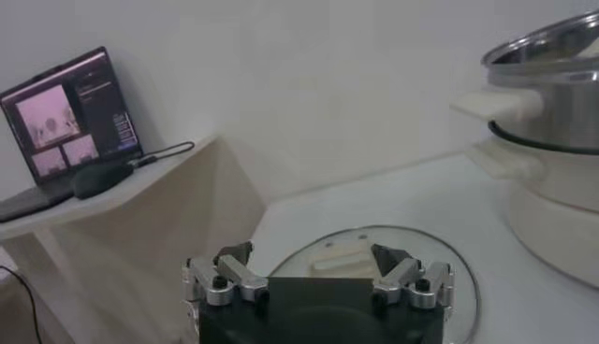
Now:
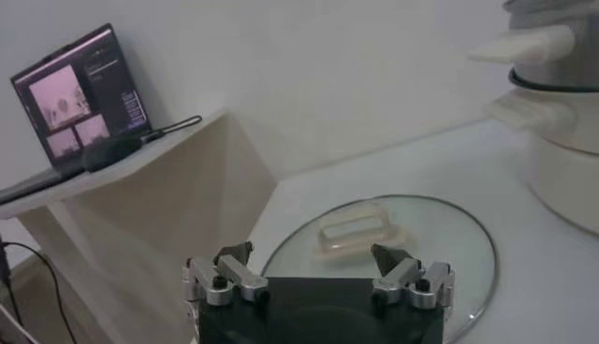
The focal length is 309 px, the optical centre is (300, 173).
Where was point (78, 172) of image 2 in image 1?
[66, 197]
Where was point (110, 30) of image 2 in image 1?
[104, 53]
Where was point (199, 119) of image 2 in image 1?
[191, 145]
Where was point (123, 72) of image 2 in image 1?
[115, 94]
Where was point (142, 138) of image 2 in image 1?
[134, 163]
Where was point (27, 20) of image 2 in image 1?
[19, 39]
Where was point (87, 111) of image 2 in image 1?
[76, 131]
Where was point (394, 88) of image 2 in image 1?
[382, 118]
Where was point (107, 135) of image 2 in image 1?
[96, 155]
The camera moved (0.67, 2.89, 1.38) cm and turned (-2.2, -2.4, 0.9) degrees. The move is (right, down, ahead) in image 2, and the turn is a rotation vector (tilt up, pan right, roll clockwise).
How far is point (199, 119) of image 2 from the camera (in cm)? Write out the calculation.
In image 1: (191, 145)
Lens distortion: small
With the camera's turn undone = (191, 145) rotated by (2.2, 2.4, -0.9) degrees = (204, 135)
Disparity in y = 135 - 119 = 16 px
Pixels from centre = 135 - 173 = -38 px
Depth = (focal length * move down - pixels from centre * move ahead) / disparity = (309 * 2.89 - (-38) * 1.38) / 16 = (893.01 - (-52.44)) / 16 = 945.45 / 16 = 59.1 cm
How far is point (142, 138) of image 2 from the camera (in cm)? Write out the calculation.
In image 1: (134, 163)
Lens distortion: small
With the camera's turn undone = (134, 163) rotated by (2.2, 2.4, -0.9) degrees = (150, 154)
Disparity in y = 154 - 138 = 16 px
Pixels from centre = 154 - 173 = -19 px
Depth = (focal length * move down - pixels from centre * move ahead) / disparity = (309 * 2.89 - (-19) * 1.38) / 16 = (893.01 - (-26.22)) / 16 = 919.23 / 16 = 57.5 cm
